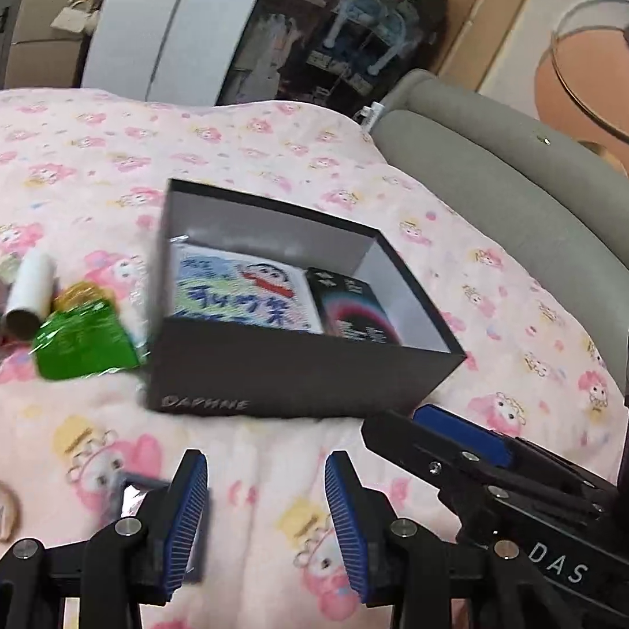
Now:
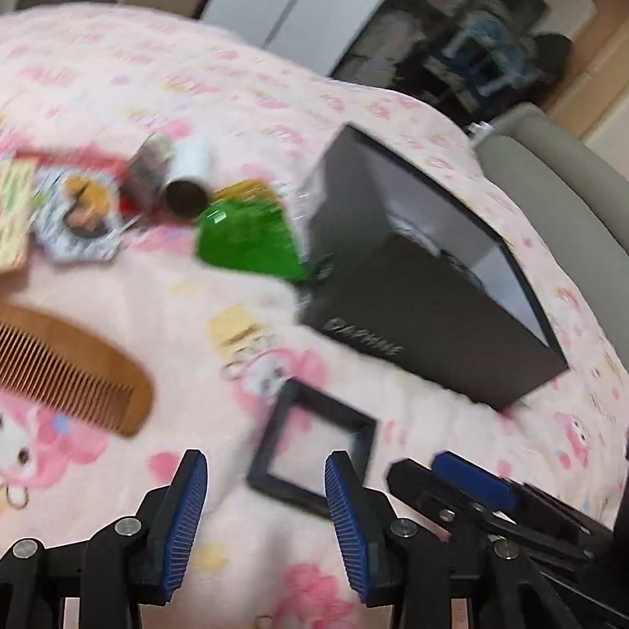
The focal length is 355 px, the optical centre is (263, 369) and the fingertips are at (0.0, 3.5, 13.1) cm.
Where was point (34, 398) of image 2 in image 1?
out of view
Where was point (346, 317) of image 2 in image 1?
[176, 392]
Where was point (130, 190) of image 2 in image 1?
out of view
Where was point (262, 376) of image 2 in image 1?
[97, 474]
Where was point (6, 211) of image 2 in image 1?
out of view
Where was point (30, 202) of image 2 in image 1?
out of view
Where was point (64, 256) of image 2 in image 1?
out of view
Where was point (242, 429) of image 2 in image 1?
[87, 522]
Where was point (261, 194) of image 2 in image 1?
[85, 296]
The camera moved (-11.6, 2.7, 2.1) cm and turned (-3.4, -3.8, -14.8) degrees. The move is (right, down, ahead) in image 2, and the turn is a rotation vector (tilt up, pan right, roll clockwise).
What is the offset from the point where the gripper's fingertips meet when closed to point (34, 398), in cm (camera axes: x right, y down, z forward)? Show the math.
Same point in image 1: out of view, so can't triangulate
Estimated depth ~ 14.7 cm
Right of the camera ~ -11.2 cm
Down from the camera ~ 1.4 cm
From the fingertips = (right, down, depth) - fingertips = (-11.2, 1.4, 14.7) - (0.0, 3.5, 13.1) = (-11.2, -2.1, 1.6) cm
Would closing now pinch that exact spot? no
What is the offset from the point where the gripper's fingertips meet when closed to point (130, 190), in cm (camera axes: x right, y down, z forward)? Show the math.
Same point in image 1: out of view, so can't triangulate
Estimated depth ~ 23.4 cm
Right of the camera ~ -10.3 cm
Down from the camera ~ -13.8 cm
From the fingertips = (right, down, depth) - fingertips = (-10.3, -13.8, 23.4) - (0.0, 3.5, 13.1) = (-10.3, -17.3, 10.3) cm
Would closing now pinch that exact spot? no
